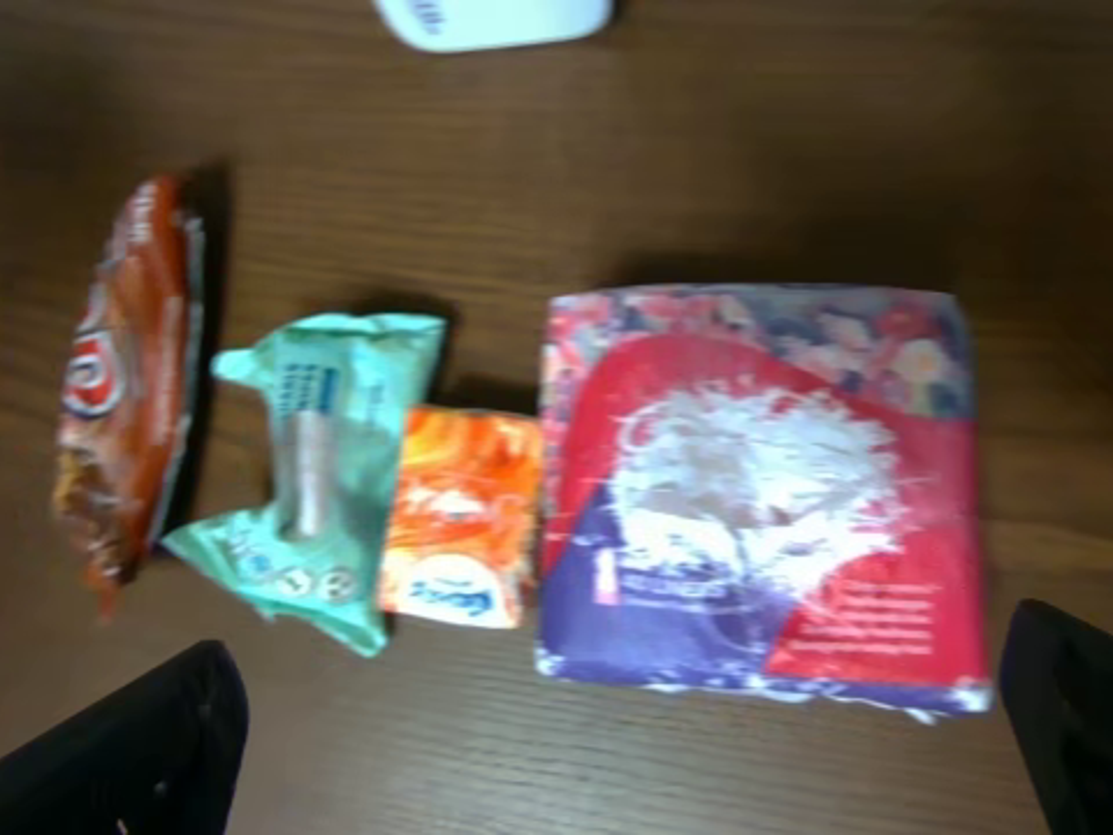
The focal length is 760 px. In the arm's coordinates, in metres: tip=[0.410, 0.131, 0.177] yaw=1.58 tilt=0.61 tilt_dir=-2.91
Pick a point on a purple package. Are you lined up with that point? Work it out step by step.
Purple package: at (759, 564)
Where the gripper would land if lowered vertically: (666, 605)
Error right in the image ≈ 0.026 m
Error up in the image ≈ 0.012 m
Image right, in the arm's axes = (cos(yaw), sin(yaw)) = (cos(1.58), sin(1.58)) = (-0.009, 1.000)
Image up, in the arm's axes = (-sin(yaw), cos(yaw)) = (-1.000, -0.009)
Move = error right × image right + error up × image up = 0.026 × (-0.009, 1.000) + 0.012 × (-1.000, -0.009) = (-0.012, 0.026) m
Goal = tip + move = (0.410, 0.131) + (-0.012, 0.026) = (0.398, 0.157) m
Length of the move = √((-0.012)² + 0.026²) = 0.029 m
Lined up (within 0.02 m)? 0.029 ≥ 0.02, so no
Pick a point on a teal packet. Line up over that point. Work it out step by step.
Teal packet: at (337, 369)
Where the gripper would land if lowered vertically: (666, 605)
Error right in the image ≈ -0.116 m
Error up in the image ≈ 0.077 m
Image right, in the arm's axes = (cos(yaw), sin(yaw)) = (cos(1.58), sin(1.58)) = (-0.009, 1.000)
Image up, in the arm's axes = (-sin(yaw), cos(yaw)) = (-1.000, -0.009)
Move = error right × image right + error up × image up = -0.116 × (-0.009, 1.000) + 0.077 × (-1.000, -0.009) = (-0.076, -0.117) m
Goal = tip + move = (0.410, 0.131) + (-0.076, -0.117) = (0.334, 0.014) m
Length of the move = √((-0.076)² + (-0.117)²) = 0.140 m
Already lined up (within 0.02 m)? 0.140 ≥ 0.02, so no
